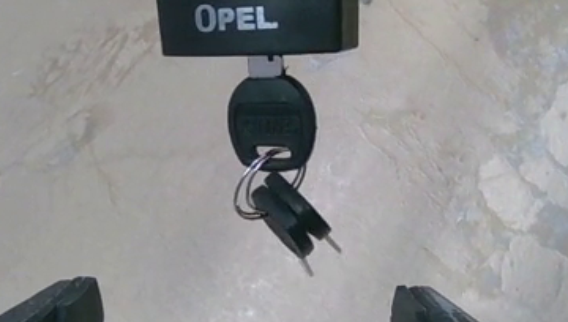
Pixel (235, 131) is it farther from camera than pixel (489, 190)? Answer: No.
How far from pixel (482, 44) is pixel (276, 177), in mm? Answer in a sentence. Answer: A straight line from pixel (276, 177) to pixel (482, 44) would be 268 millimeters long.
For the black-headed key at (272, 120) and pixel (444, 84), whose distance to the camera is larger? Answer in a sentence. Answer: Of the two, the black-headed key at (272, 120) and pixel (444, 84), the farther is pixel (444, 84).
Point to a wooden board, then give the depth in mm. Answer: I can't find the wooden board in this picture.
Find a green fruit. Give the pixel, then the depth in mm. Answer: No green fruit in view, so I can't say.
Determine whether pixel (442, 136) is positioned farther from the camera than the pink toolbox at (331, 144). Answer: I don't see the pink toolbox anywhere in the frame.
